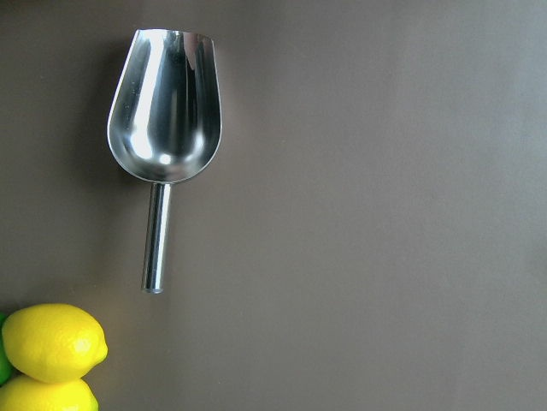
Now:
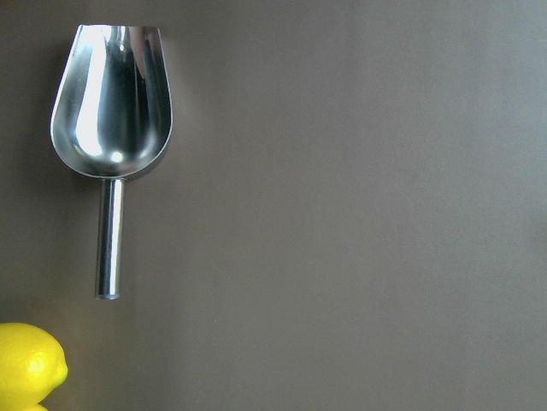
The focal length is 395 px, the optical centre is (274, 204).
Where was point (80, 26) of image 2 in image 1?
[138, 31]
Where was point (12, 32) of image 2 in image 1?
[67, 27]
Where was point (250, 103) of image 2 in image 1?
[290, 116]
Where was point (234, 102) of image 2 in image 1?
[275, 114]
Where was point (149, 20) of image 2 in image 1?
[201, 28]
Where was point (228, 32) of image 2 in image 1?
[275, 45]
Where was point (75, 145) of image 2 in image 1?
[128, 148]
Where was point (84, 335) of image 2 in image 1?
[120, 318]
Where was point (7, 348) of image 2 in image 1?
[57, 330]
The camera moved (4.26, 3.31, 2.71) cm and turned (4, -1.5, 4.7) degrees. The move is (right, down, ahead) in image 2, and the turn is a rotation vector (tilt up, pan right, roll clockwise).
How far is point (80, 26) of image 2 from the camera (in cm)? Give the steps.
In image 1: (138, 31)
Lens distortion: small
Corrected for the turn = (138, 31) rotated by (-4, 1.5, -4.7) degrees = (141, 75)
Shift in x = 141 − 80 = 61 px
Pixels from centre = 141 − 274 = -133 px
Depth = (focal length × move right − pixels from centre × move ahead) / shift = (395 × 4.26 − (-133) × 2.71) / 61 = (1682.7 − (-360.43)) / 61 = 2043.13 / 61 = 33.5 cm
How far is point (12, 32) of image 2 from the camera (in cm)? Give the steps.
In image 1: (67, 27)
Lens distortion: small
Corrected for the turn = (67, 27) rotated by (-4, 1.5, -4.7) degrees = (73, 77)
Shift in x = 73 − 12 = 61 px
Pixels from centre = 73 − 274 = -201 px
Depth = (focal length × move right − pixels from centre × move ahead) / shift = (395 × 4.26 − (-201) × 2.71) / 61 = (1682.7 − (-544.71)) / 61 = 2227.41 / 61 = 36.5 cm
